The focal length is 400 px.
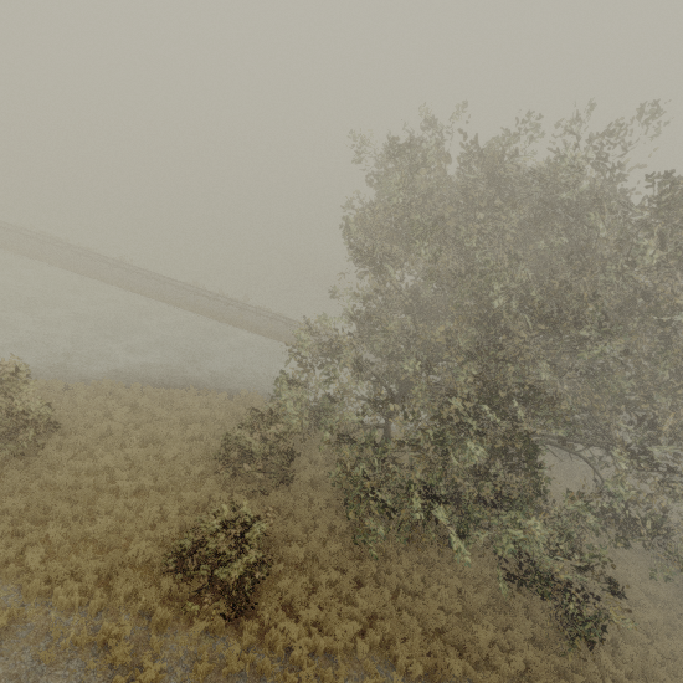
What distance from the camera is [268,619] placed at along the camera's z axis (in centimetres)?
1083

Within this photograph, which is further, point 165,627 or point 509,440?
point 509,440

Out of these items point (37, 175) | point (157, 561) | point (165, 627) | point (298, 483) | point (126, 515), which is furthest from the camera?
point (37, 175)

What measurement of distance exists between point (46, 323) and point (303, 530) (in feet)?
61.9

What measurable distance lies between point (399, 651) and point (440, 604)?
269 cm

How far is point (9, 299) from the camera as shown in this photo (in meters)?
23.0

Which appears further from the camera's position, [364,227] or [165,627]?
[364,227]

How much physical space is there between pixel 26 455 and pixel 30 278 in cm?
1979

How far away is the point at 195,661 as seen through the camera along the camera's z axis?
945 centimetres

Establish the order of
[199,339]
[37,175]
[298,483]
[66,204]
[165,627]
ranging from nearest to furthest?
[165,627], [298,483], [199,339], [66,204], [37,175]

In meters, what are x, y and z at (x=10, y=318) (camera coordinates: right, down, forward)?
(-18.24, -1.27, 21.10)

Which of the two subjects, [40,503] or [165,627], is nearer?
[165,627]

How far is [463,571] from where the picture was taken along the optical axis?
15.5 meters

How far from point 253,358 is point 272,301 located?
18.0 meters

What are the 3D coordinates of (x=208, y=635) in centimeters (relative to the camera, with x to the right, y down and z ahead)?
(-342, 747, 1010)

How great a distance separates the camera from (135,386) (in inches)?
719

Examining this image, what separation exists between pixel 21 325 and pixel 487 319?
2337 cm

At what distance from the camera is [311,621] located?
11.4 metres

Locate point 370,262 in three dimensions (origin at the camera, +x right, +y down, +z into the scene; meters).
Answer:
(1.01, -2.79, 14.04)

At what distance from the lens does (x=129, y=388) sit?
18947mm

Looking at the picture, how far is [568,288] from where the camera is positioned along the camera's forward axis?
33.2 ft

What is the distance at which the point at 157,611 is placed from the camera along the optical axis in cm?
983

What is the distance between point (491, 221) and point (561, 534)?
1136 cm
